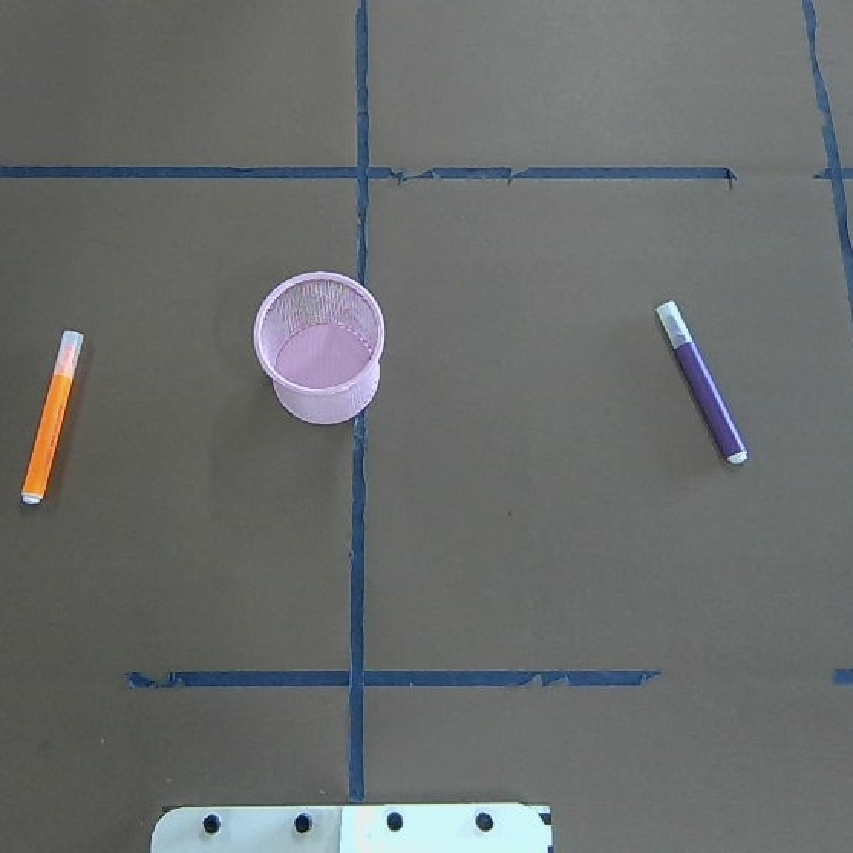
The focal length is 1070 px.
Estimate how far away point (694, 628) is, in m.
0.771
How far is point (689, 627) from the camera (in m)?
0.771
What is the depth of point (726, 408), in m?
0.822
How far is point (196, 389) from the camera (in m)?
0.830
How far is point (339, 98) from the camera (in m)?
0.927
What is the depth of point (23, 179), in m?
0.893
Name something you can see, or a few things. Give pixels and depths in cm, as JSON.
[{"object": "orange highlighter pen", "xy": [45, 446], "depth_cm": 80.4}, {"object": "purple highlighter pen", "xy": [700, 382], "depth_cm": 82.7}]
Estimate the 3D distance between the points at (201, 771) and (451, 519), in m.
0.245
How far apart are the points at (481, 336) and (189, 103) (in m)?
0.325
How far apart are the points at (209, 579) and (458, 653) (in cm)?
18.8
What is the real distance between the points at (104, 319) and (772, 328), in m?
0.532
